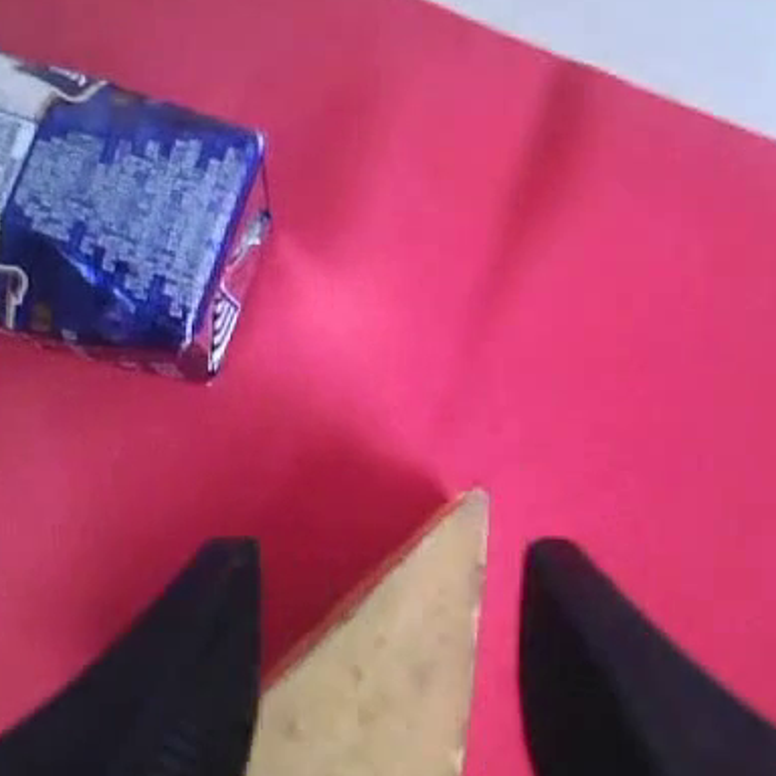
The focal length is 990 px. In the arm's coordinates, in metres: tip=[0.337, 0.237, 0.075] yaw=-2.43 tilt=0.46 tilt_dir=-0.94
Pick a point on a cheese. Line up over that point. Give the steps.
Cheese: at (368, 718)
Where the gripper would land: (367, 535)
Error right in the picture ≈ -0.001 m
Error up in the picture ≈ -0.027 m
Picture right, in the arm's axes = (cos(yaw), sin(yaw)) = (cos(-2.43), sin(-2.43)) = (-0.757, -0.653)
Picture up, in the arm's axes = (-sin(yaw), cos(yaw)) = (0.653, -0.757)
Move = error right × picture right + error up × picture up = -0.001 × (-0.757, -0.653) + (-0.027) × (0.653, -0.757) = (-0.017, 0.021) m
Goal = tip + move = (0.337, 0.237) + (-0.017, 0.021) = (0.320, 0.258) m
Length of the move = √((-0.017)² + 0.021²) = 0.027 m
Lined up to begin with (within 0.02 m)? 0.027 ≥ 0.02, so no
